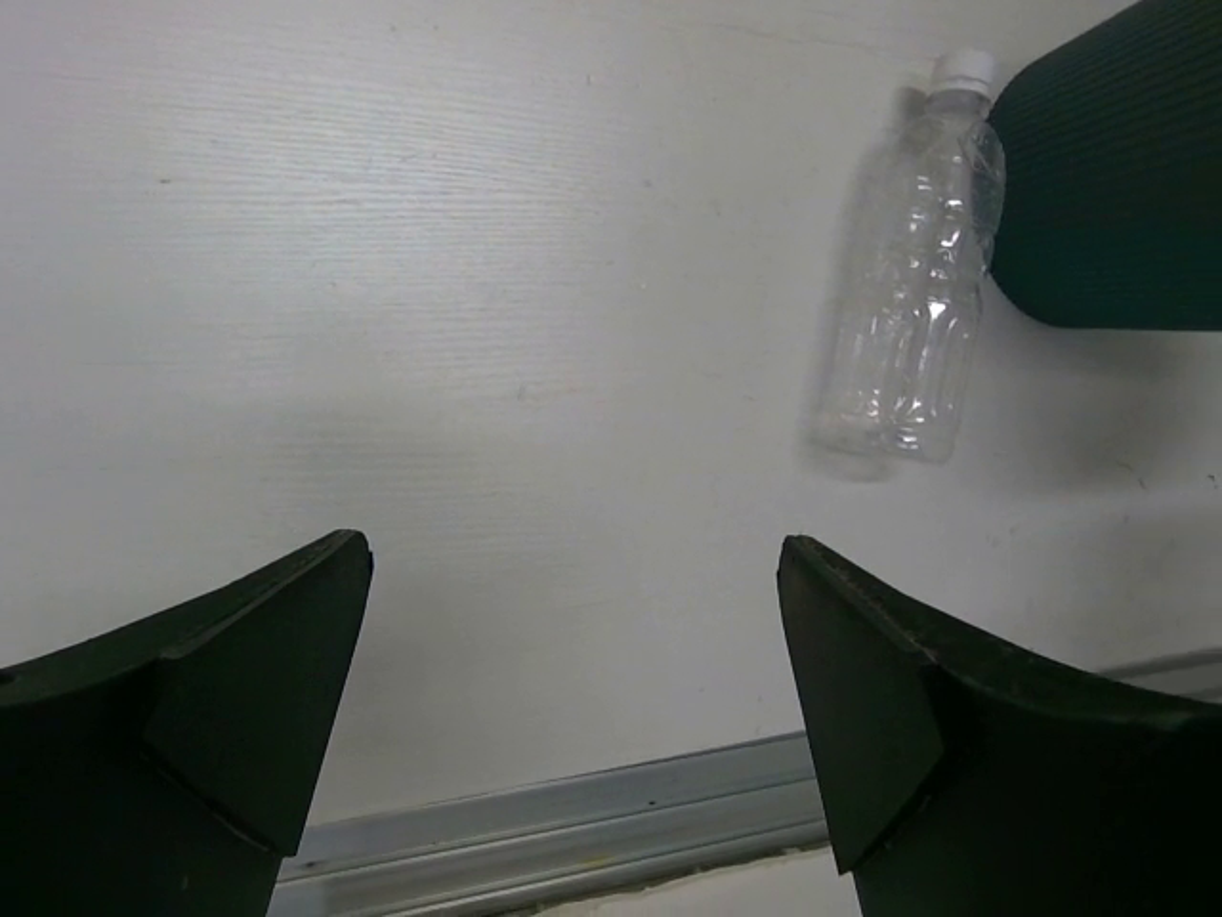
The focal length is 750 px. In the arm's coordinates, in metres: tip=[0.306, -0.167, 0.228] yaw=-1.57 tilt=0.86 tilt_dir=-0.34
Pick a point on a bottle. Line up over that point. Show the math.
Bottle: pixel (909, 319)
Going straight down, the gripper lands at: (423, 462)
Error right in the picture ≈ 0.271 m
Error up in the picture ≈ 0.075 m
Picture right, in the arm's axes = (cos(yaw), sin(yaw)) = (cos(-1.57), sin(-1.57)) = (0.001, -1.000)
Picture up, in the arm's axes = (-sin(yaw), cos(yaw)) = (1.000, 0.001)
Move = error right * picture right + error up * picture up = 0.271 * (0.001, -1.000) + 0.075 * (1.000, 0.001) = (0.075, -0.271) m
Goal = tip + move = (0.306, -0.167) + (0.075, -0.271) = (0.381, -0.438) m
Distance to move = sqrt(0.075^2 + (-0.271)^2) = 0.281 m
Lined up to begin with (within 0.02 m)? 0.281 >= 0.02, so no
